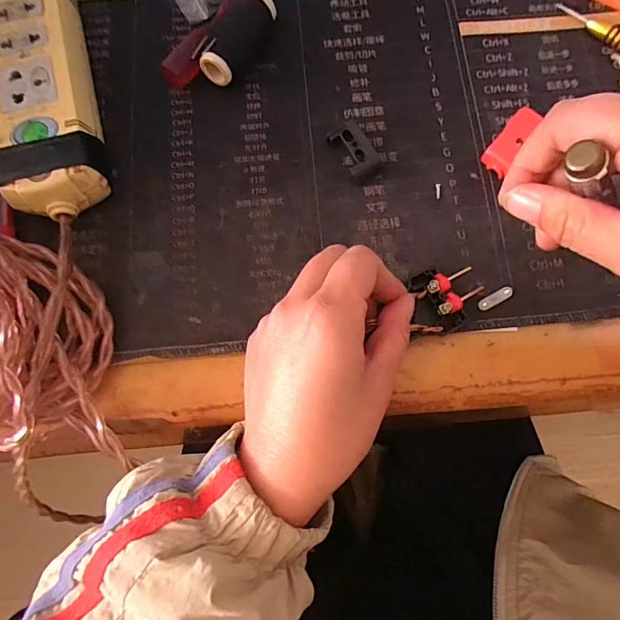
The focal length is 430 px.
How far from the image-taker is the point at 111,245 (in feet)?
0.887

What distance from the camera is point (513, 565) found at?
282 millimetres

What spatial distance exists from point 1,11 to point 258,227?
206 millimetres

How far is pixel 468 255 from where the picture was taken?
0.262m

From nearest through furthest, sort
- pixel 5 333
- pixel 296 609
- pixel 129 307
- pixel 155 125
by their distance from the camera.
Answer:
1. pixel 296 609
2. pixel 5 333
3. pixel 129 307
4. pixel 155 125

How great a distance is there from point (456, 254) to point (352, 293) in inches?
4.13

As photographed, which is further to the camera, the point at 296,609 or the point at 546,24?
the point at 546,24

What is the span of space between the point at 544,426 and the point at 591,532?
2.353ft

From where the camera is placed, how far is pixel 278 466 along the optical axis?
0.185 meters

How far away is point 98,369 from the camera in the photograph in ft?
0.809

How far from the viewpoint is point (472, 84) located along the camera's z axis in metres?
0.291

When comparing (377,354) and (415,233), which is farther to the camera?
(415,233)

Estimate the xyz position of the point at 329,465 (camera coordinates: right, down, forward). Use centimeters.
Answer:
(0.8, 6.7, 18.3)

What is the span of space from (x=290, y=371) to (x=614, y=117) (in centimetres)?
15.2

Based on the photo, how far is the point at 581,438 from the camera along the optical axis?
3.160 feet

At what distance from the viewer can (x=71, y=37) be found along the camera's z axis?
0.282 meters

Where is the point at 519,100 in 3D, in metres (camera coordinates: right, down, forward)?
(0.140, -0.140, 0.287)

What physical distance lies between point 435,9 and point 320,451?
311 millimetres

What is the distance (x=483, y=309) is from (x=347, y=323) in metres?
0.112

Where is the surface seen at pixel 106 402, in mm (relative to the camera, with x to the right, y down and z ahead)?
(-116, 54, 250)

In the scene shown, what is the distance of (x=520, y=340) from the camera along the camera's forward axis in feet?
0.820

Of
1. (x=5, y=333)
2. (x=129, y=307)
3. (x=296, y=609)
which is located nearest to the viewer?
(x=296, y=609)
